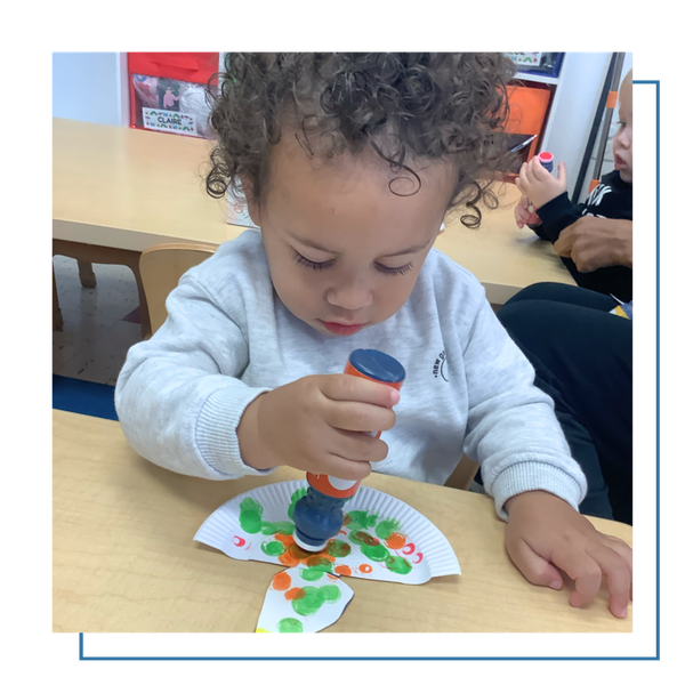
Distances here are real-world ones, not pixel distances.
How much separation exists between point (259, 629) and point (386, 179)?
39 centimetres

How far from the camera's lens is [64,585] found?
0.43 meters

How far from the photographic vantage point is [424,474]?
78 centimetres

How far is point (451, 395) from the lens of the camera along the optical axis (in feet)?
2.47

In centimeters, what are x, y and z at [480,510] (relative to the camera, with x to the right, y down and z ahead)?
(14, 18, 59)

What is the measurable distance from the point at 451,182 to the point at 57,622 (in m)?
0.51

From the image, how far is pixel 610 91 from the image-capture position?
2.43 m

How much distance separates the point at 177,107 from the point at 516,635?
3.16 metres

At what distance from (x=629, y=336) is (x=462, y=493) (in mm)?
496

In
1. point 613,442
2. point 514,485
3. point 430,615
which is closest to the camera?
point 430,615

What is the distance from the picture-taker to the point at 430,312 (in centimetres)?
75

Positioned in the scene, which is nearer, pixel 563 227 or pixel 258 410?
pixel 258 410

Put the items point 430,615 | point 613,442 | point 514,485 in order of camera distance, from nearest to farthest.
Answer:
point 430,615 → point 514,485 → point 613,442

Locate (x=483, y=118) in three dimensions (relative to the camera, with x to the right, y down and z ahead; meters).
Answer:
(0.15, -0.24, 0.61)

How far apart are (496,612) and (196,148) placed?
1.59 m

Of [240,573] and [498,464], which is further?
[498,464]

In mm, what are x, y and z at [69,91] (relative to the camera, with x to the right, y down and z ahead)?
(-1332, -1221, 2727)

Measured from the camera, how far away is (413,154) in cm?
52

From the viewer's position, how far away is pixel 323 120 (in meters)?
0.51

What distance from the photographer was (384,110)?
1.66 feet

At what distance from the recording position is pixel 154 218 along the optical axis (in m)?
1.19

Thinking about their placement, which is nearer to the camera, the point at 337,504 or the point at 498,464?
the point at 337,504

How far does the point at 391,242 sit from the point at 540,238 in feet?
3.26
